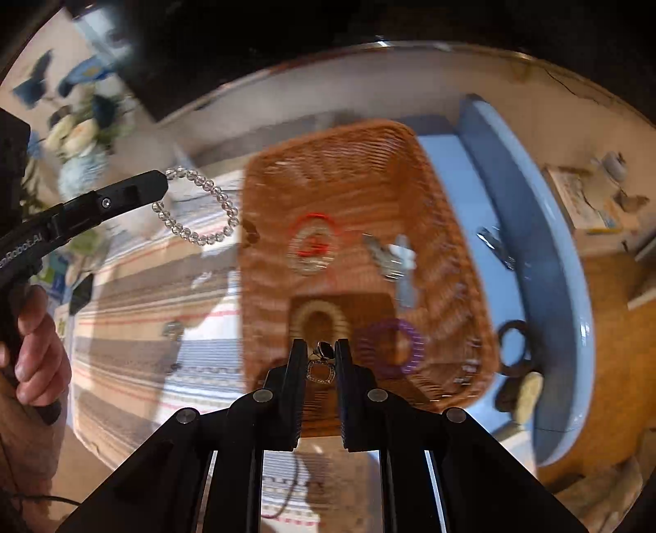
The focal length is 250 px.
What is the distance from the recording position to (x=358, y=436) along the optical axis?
6.8 centimetres

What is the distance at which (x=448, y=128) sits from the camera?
295mm

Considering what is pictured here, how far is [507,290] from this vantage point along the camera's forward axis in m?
0.207

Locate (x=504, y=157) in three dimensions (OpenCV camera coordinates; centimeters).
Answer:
(18.7, -12.6, 18.7)

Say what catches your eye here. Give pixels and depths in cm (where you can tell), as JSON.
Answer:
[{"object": "sparkly square hoop", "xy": [321, 365]}, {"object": "blue oval tray", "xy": [545, 246]}, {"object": "bracelet", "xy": [201, 207]}, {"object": "red ring", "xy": [314, 236]}, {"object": "silver clip", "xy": [494, 244], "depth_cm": 22.3}, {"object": "striped cloth", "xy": [135, 328], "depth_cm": 33.2}]

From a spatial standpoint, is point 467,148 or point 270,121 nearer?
point 467,148

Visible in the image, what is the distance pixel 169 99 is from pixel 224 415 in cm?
28.6

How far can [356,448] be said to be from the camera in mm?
65

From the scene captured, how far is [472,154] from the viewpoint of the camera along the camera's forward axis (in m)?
0.263

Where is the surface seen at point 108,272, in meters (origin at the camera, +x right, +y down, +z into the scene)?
(-0.482, -0.019, 0.418)

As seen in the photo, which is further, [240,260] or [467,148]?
[467,148]

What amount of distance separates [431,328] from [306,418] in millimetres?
131

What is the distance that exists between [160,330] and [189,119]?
1.090ft

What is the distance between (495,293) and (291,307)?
0.206 metres

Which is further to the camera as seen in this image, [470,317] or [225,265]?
[225,265]

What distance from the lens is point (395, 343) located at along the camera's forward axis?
0.699 ft

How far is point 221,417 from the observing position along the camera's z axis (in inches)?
2.76

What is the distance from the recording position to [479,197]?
24.8cm
